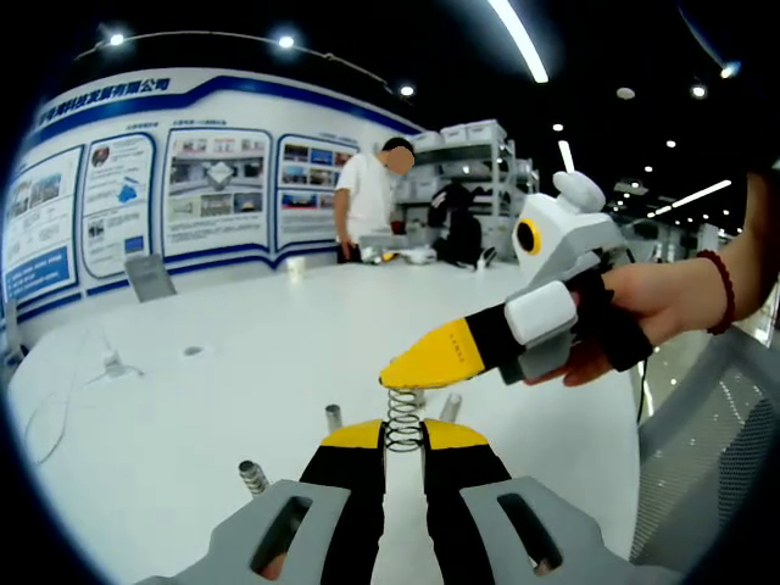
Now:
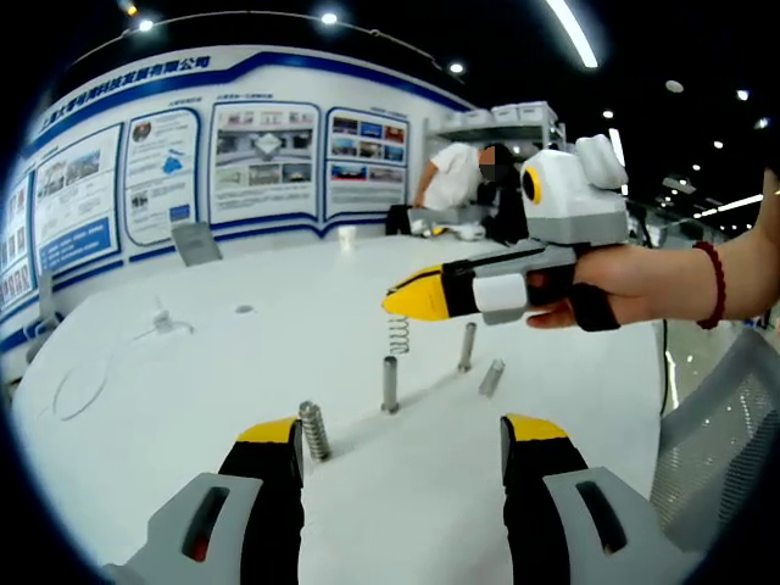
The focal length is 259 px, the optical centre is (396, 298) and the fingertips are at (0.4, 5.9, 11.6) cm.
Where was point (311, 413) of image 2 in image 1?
[252, 473]
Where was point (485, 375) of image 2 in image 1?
[442, 410]
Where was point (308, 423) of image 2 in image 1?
[252, 483]
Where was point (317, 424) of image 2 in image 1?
[261, 482]
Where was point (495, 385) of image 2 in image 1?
[454, 418]
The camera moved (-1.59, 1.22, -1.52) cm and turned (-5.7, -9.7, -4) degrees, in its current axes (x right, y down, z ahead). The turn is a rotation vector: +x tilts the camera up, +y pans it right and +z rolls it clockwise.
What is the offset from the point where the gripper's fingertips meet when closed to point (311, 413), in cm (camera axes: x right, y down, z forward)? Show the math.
Match in image 1: (252, 473)
Lens distortion: too large to triangulate
Depth ≈ 15.0 cm
Right of the camera ≈ -5.6 cm
Down from the camera ≈ 7.5 cm
Offset = (right, down, depth) − fingertips = (-5.6, 7.5, 15.0) − (0.4, 5.9, 11.6) = (-6.0, 1.6, 3.4) cm
Between the fingers? no
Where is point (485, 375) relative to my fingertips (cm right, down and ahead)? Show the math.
Match in image 1: (442, 410)
Lens distortion: too large to triangulate
Depth ≈ 26.5 cm
Right of the camera ≈ 9.8 cm
Down from the camera ≈ 8.6 cm
Offset = (right, down, depth) − fingertips = (9.8, 8.6, 26.5) − (0.4, 5.9, 11.6) = (9.4, 2.7, 14.9) cm
Between the fingers? no
